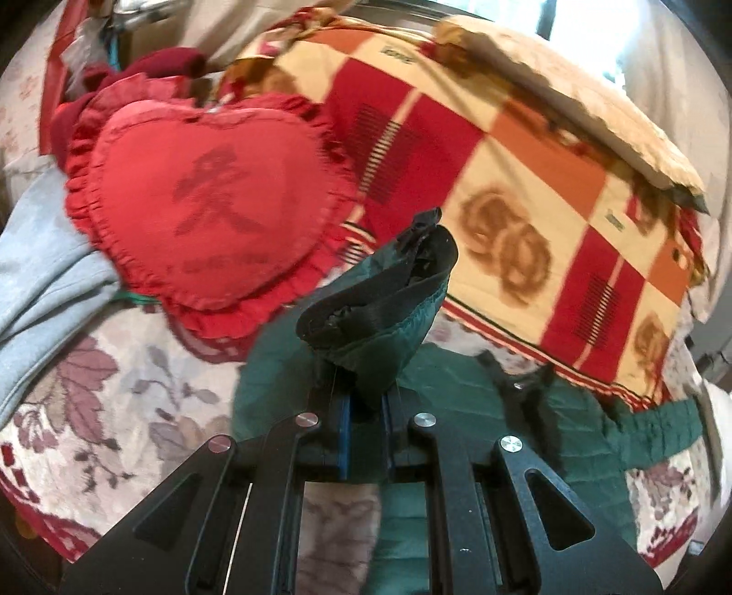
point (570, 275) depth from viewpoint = 43 cm
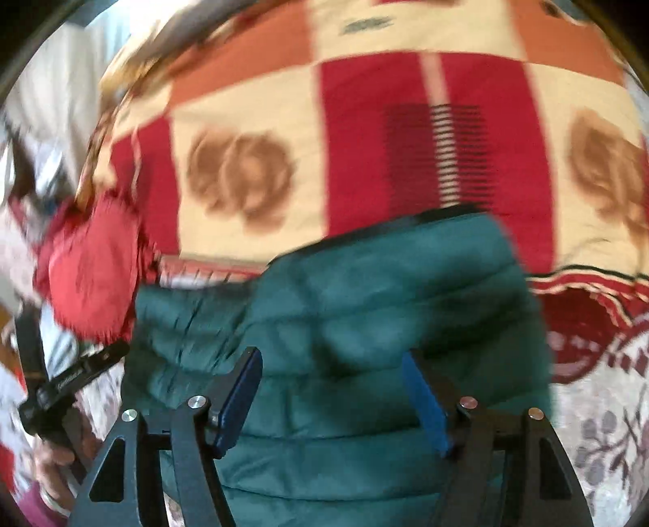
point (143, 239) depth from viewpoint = 43 cm
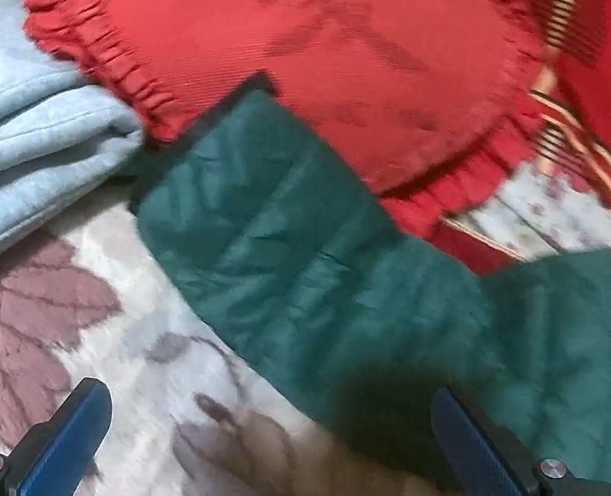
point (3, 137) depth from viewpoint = 16 cm
